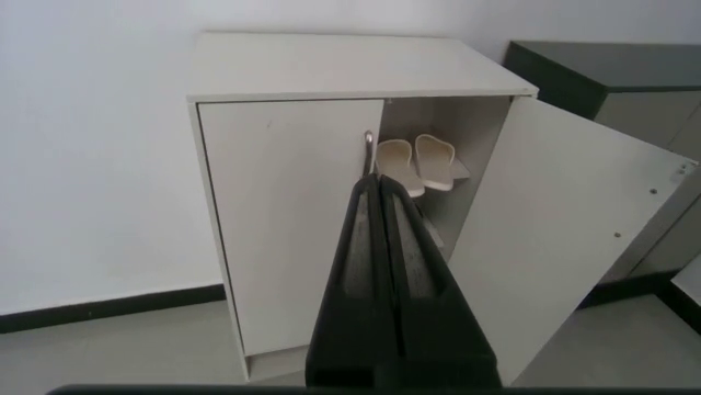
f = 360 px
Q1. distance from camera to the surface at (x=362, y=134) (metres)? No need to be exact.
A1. around 0.48 m

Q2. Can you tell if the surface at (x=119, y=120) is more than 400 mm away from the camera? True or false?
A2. true

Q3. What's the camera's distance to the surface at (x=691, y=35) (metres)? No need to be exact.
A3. around 0.84 m

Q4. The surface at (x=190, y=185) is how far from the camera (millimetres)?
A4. around 746 mm

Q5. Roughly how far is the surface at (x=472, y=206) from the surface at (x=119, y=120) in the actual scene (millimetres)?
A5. around 654 mm

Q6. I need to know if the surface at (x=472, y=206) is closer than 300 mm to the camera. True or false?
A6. false

